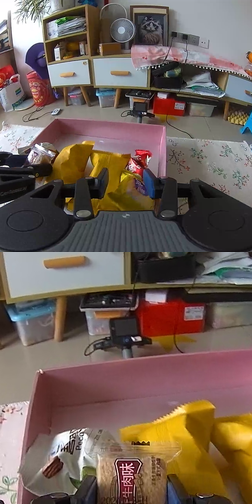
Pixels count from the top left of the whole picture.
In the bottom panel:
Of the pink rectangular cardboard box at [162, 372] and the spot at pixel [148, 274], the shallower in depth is the pink rectangular cardboard box at [162, 372].
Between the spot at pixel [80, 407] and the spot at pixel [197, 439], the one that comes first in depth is the spot at pixel [197, 439].
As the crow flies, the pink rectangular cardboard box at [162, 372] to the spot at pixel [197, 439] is 10.5cm.
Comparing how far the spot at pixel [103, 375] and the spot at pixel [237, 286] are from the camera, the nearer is the spot at pixel [103, 375].
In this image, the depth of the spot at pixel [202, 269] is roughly 94.7cm.
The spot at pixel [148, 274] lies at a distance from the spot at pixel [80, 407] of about 73.4cm.
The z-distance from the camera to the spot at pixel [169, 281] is 94.1cm.
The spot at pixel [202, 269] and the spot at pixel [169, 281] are 12.4cm apart.
